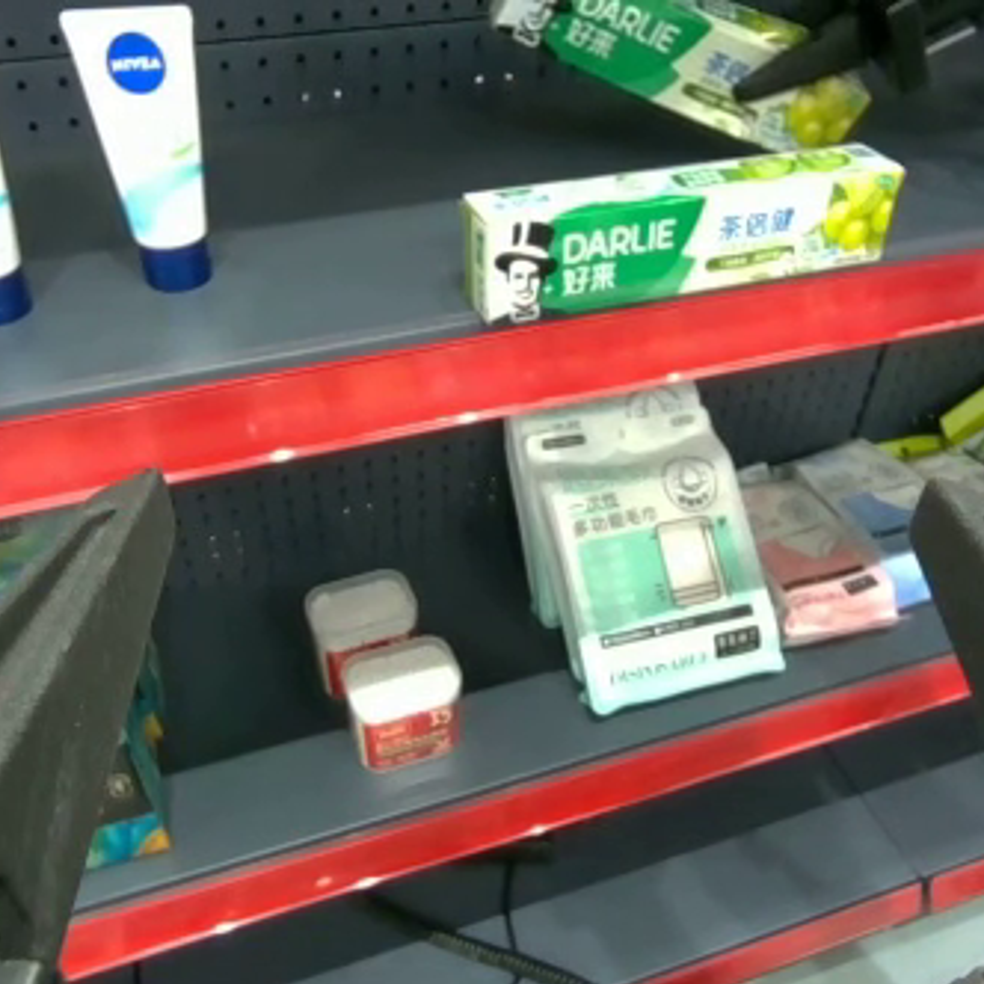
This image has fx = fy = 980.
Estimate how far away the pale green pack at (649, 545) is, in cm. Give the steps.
Actual span: about 22.7 cm
Opposite edges: (620, 428), (686, 690)
Span in the image = sqrt((686 - 620)^2 + (690 - 428)^2) = 270 px
Distance = focal length * actual span / span in the image = 980 * 22.7 / 270 = 82.4 cm
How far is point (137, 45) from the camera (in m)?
0.428
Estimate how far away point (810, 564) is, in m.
0.883
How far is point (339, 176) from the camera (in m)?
0.597
